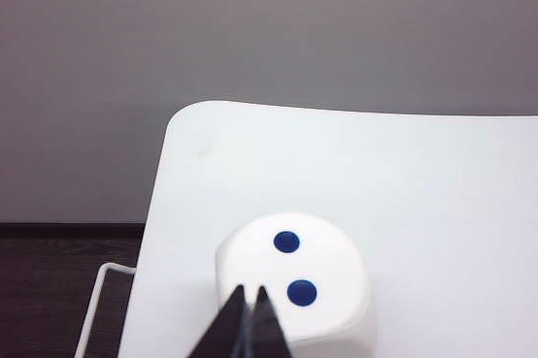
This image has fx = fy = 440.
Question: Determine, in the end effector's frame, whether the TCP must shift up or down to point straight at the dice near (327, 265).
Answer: Down

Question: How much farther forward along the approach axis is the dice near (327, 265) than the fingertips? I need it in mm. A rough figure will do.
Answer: 104 mm

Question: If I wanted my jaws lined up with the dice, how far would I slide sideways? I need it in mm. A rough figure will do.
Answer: Right: 27 mm

